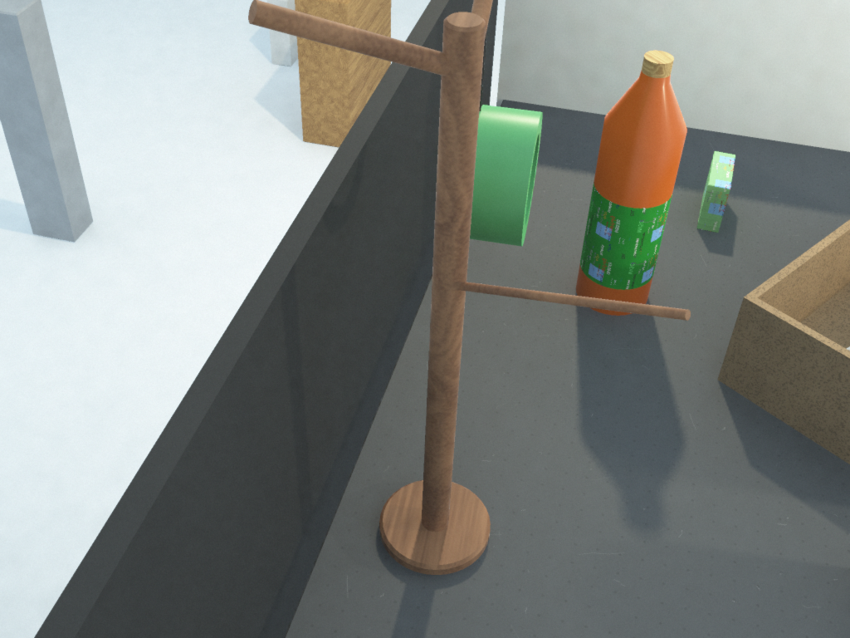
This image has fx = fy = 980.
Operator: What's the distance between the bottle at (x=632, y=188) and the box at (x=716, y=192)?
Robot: 26 centimetres
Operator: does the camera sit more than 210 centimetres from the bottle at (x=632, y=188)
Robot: No
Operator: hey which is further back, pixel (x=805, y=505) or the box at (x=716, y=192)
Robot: The box at (x=716, y=192)
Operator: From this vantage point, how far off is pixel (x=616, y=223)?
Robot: 109 centimetres
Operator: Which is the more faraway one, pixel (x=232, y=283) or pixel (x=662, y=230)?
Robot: Pixel (x=232, y=283)
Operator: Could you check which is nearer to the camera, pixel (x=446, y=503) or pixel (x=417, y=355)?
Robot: Pixel (x=446, y=503)
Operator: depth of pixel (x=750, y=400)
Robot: 107 centimetres
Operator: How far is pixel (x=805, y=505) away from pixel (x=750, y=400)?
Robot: 14 centimetres
